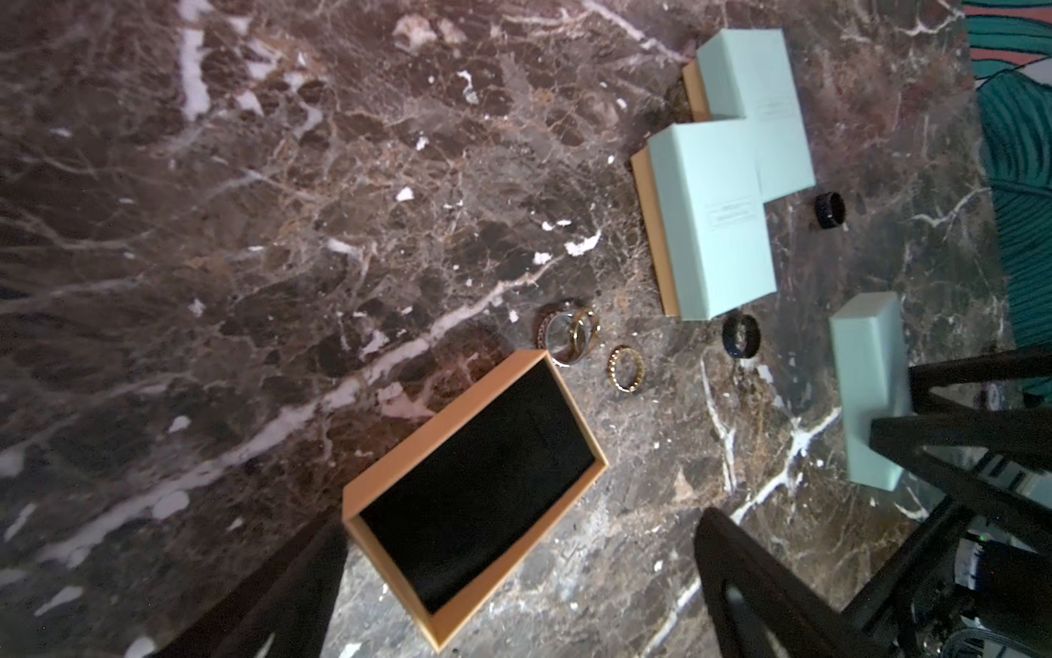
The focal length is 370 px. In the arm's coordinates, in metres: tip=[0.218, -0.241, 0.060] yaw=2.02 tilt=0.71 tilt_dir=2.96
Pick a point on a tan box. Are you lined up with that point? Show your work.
Tan box: pixel (440, 622)
Where the gripper would land if it went straight down: (482, 495)
Offset right in the picture ≈ -0.013 m
Offset up in the picture ≈ -0.030 m
Picture right, in the arm's axes = (cos(yaw), sin(yaw)) = (cos(2.02), sin(2.02)) = (-0.434, 0.901)
Picture up, in the arm's axes = (-sin(yaw), cos(yaw)) = (-0.901, -0.434)
Move = offset right × picture right + offset up × picture up = -0.013 × (-0.434, 0.901) + (-0.030) × (-0.901, -0.434) = (0.033, 0.001) m
Goal = tip + move = (0.218, -0.241) + (0.033, 0.001) = (0.251, -0.240) m
Length of the move = √(0.033² + 0.001²) = 0.033 m
Lined up (within 0.02 m)? 0.033 ≥ 0.02, so no
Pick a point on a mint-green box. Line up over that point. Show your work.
Mint-green box: pixel (703, 160)
Where the gripper would land if it went straight down: (482, 495)
Offset right in the picture ≈ 0.098 m
Offset up in the picture ≈ 0.119 m
Picture right, in the arm's axes = (cos(yaw), sin(yaw)) = (cos(2.02), sin(2.02)) = (-0.434, 0.901)
Picture up, in the arm's axes = (-sin(yaw), cos(yaw)) = (-0.901, -0.434)
Move = offset right × picture right + offset up × picture up = 0.098 × (-0.434, 0.901) + 0.119 × (-0.901, -0.434) = (-0.150, 0.037) m
Goal = tip + move = (0.218, -0.241) + (-0.150, 0.037) = (0.068, -0.204) m
Length of the move = √((-0.150)² + 0.037²) = 0.154 m
Lined up before the move (within 0.02 m)? 0.154 ≥ 0.02, so no
